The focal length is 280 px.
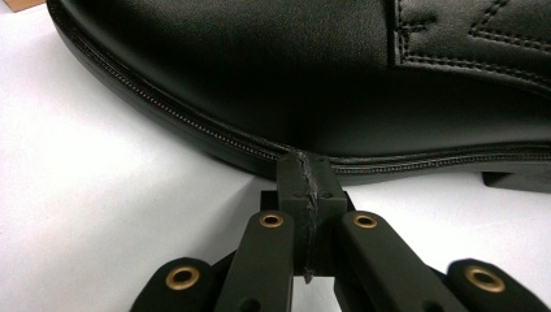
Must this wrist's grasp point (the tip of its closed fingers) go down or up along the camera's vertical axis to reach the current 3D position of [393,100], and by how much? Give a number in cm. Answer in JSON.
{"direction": "up", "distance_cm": 2.7}

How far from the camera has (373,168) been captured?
9.4cm

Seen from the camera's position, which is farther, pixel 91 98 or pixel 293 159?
pixel 91 98

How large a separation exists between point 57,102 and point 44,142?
21mm

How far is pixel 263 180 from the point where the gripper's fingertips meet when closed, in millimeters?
15

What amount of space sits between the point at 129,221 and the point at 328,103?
8.9 cm

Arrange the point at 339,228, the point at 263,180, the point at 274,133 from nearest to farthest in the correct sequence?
the point at 339,228
the point at 274,133
the point at 263,180

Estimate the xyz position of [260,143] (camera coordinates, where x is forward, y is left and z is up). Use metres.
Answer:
(0.093, 0.005, 0.004)

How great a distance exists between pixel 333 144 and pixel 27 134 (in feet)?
0.422

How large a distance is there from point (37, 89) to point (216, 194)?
0.325 ft

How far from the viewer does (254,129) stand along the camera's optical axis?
0.302 feet

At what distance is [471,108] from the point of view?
0.324 ft

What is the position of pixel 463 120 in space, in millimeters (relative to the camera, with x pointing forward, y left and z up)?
(102, -68, 13)

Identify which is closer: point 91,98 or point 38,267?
point 38,267

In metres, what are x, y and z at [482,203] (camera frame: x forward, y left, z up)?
(0.135, -0.100, -0.023)

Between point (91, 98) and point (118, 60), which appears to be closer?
point (118, 60)

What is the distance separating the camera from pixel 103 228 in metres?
0.107

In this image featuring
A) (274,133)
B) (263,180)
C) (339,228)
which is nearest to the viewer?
(339,228)

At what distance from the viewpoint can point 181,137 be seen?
123 mm

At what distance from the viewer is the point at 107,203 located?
0.366ft

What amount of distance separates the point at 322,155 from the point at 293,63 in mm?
31

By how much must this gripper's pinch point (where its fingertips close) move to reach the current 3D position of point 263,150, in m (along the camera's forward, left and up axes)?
(-0.020, 0.014, 0.009)

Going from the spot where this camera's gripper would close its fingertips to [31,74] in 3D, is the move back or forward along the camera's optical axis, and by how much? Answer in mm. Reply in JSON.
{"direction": "forward", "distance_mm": 20}

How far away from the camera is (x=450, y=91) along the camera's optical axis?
0.096 meters

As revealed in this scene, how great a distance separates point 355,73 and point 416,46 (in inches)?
0.93

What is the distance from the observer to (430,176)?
0.138 metres

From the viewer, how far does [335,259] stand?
7.8 centimetres
